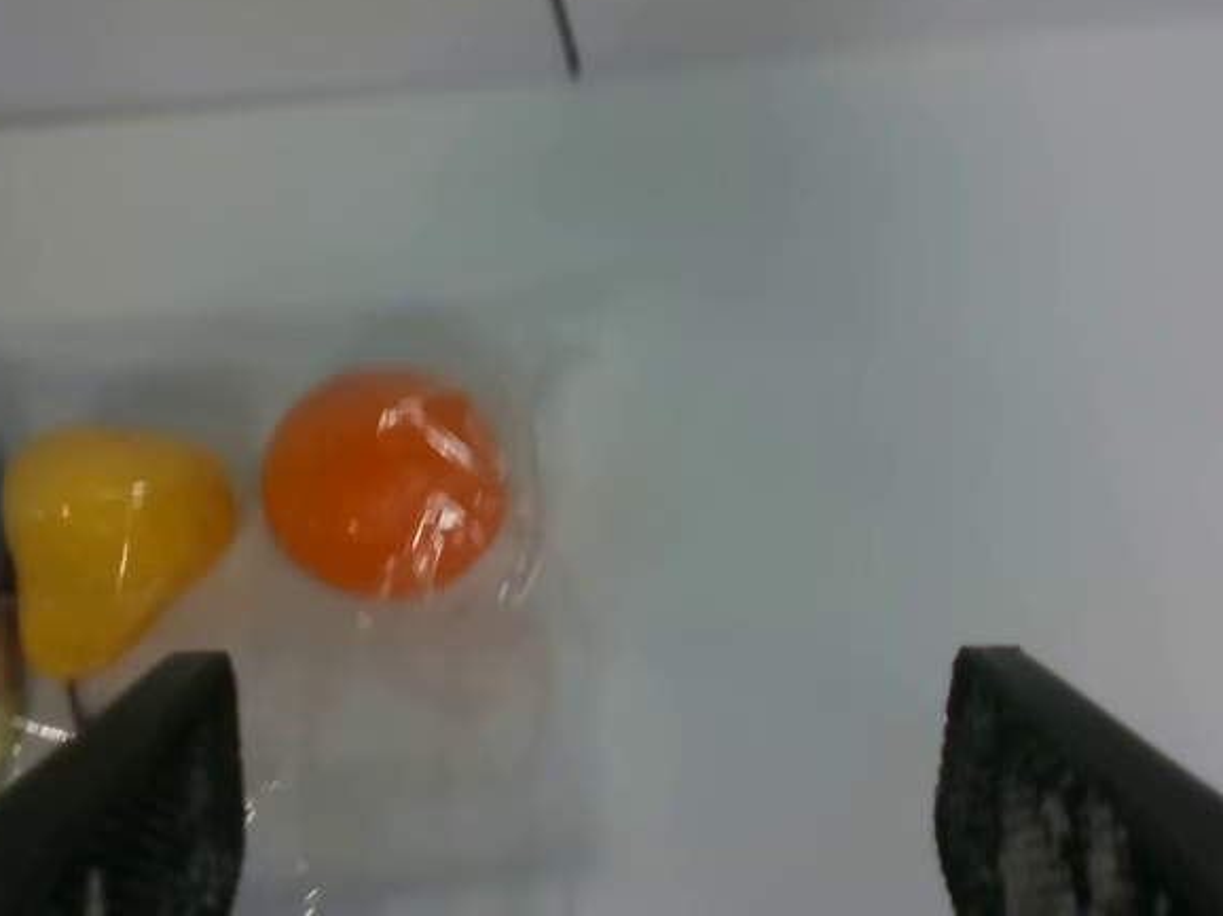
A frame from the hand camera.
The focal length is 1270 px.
the orange fruit real width:
7.9 cm
the orange fruit depth value:
39.1 cm
